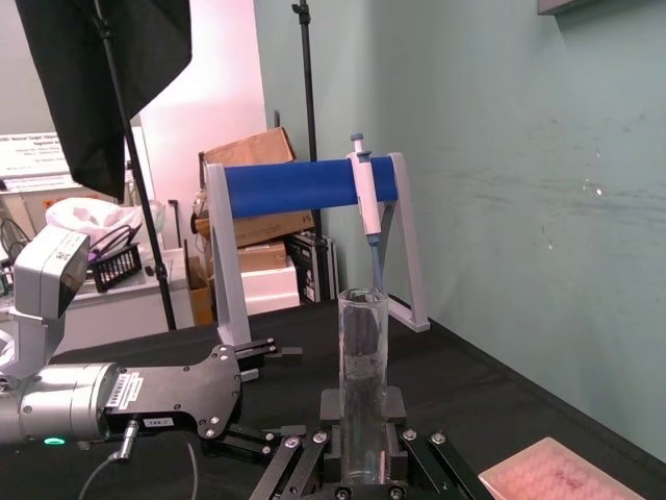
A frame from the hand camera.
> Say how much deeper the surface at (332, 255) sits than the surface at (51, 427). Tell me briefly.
The surface at (332, 255) sits deeper in the scene than the surface at (51, 427), by 1469mm.
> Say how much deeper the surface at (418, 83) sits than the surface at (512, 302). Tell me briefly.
The surface at (418, 83) sits deeper in the scene than the surface at (512, 302), by 177mm.
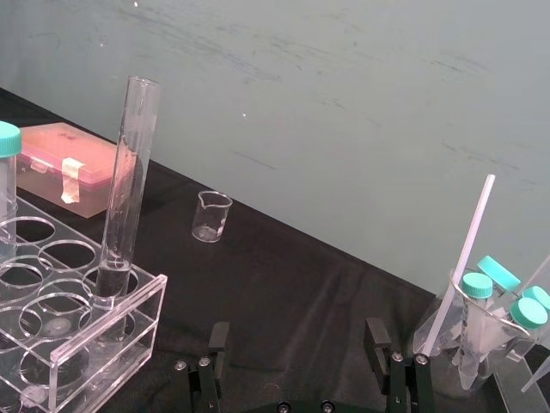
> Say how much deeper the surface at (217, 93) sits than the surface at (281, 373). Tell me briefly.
The surface at (217, 93) sits deeper in the scene than the surface at (281, 373), by 491mm.
